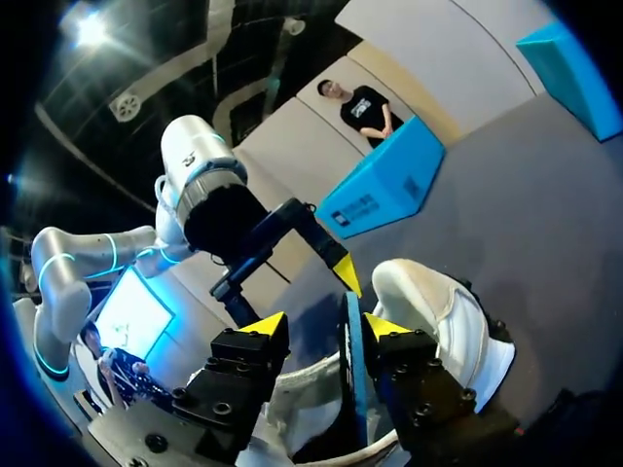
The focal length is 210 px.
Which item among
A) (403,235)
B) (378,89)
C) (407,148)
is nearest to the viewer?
(403,235)

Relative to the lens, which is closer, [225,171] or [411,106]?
[225,171]

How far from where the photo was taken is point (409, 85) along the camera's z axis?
1.558m

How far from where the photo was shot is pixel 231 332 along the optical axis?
3.34 inches

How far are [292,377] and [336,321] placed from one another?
24.7 cm

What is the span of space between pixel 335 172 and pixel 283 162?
0.517m

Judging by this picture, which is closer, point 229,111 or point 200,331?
point 200,331

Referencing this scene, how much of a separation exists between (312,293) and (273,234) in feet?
1.310

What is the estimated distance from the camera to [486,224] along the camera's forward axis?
206 mm

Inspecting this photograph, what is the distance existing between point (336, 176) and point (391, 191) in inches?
64.71

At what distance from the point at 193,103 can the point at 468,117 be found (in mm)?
4837

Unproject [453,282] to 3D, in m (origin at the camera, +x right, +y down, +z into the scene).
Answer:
(0.072, 0.024, 0.097)

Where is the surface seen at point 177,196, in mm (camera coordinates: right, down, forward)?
(-183, -54, 203)

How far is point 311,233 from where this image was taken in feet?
0.623

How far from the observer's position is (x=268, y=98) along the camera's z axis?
13.287ft

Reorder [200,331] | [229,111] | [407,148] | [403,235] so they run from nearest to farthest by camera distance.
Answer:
[403,235], [407,148], [200,331], [229,111]

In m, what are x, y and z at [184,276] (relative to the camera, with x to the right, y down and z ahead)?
(-1.292, 0.345, 1.544)

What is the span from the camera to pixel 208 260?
59.94 inches

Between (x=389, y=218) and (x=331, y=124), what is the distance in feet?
5.944

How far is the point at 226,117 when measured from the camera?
3.916 m

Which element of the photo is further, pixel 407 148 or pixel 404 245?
pixel 407 148

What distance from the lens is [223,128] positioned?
4.059 m

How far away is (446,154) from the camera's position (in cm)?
48.0
